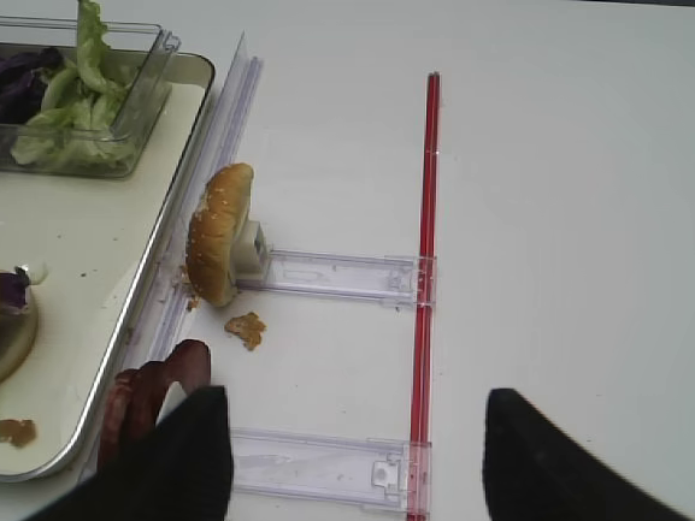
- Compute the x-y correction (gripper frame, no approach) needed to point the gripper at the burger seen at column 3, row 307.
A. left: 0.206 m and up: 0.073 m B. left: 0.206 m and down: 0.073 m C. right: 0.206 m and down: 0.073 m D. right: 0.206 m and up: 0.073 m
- B
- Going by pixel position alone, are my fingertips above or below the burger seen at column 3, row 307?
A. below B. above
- A
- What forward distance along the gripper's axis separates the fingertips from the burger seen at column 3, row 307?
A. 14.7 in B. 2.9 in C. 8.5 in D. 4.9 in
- C
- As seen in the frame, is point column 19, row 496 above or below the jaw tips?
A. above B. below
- B
